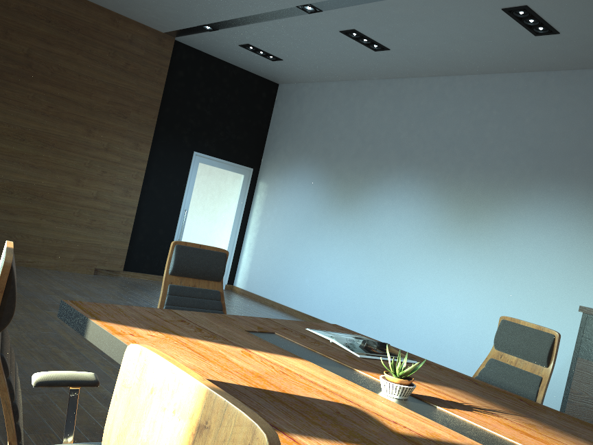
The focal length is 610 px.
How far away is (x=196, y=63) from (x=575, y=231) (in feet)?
20.2

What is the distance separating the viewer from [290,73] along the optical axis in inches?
384

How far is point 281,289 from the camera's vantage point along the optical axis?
9.71 m

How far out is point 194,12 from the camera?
25.6 ft

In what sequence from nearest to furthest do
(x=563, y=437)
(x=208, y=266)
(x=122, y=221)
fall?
1. (x=563, y=437)
2. (x=208, y=266)
3. (x=122, y=221)

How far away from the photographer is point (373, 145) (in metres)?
8.75

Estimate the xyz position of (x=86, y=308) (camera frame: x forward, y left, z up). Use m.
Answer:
(2.70, 0.93, -0.38)

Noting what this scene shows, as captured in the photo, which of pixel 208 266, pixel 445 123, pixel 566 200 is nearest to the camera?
pixel 208 266

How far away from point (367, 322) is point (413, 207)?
5.53ft

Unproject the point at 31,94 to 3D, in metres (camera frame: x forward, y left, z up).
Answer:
(8.09, 3.47, 1.68)

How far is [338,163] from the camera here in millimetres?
9240

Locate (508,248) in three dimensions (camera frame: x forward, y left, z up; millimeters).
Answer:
(6866, -2416, -301)

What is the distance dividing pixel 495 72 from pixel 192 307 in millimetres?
5357

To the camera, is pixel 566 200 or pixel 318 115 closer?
pixel 566 200

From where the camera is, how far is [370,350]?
3.15 metres

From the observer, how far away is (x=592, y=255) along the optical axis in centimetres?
616

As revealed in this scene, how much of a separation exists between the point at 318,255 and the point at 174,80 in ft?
11.5

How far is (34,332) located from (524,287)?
4953mm

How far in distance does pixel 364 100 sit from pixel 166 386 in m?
8.49

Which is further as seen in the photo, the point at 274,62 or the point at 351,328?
the point at 274,62

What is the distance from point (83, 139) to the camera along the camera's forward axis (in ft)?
28.2

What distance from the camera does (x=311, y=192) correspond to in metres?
9.56
